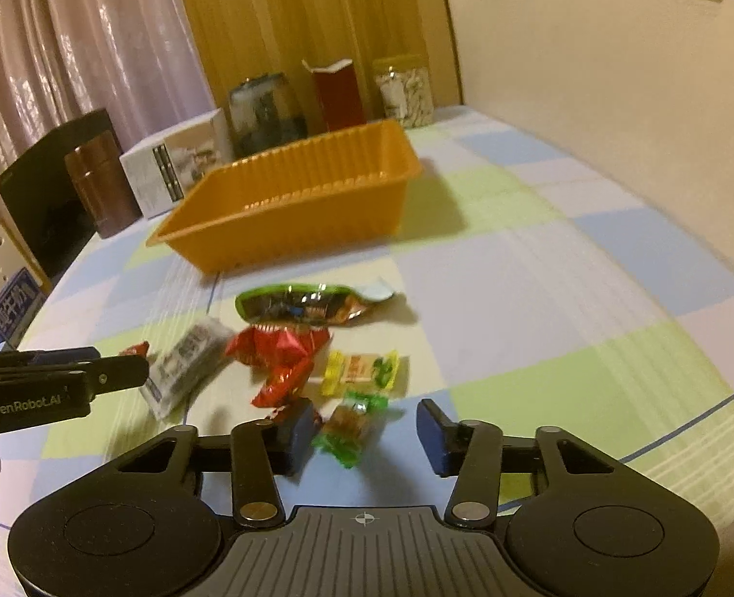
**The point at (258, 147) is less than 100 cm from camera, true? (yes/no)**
yes

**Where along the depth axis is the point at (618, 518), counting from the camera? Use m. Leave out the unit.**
0.044

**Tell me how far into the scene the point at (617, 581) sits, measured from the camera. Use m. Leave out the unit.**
0.031

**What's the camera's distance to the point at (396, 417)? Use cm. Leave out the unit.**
18.9

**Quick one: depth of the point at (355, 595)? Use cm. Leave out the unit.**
3.7

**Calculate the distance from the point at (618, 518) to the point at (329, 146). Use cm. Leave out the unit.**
46.9

